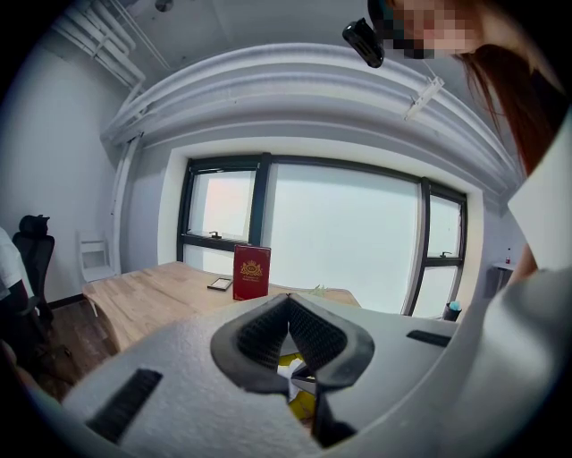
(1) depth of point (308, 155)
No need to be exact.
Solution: I'd estimate 112 centimetres.
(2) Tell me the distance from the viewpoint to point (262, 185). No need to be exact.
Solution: It's roughly 116 centimetres from the lens.
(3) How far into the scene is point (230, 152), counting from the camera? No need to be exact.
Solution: Approximately 116 centimetres.
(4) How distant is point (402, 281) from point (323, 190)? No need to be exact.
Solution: About 124 centimetres, straight-line.
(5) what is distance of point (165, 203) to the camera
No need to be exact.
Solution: Maybe 105 centimetres.
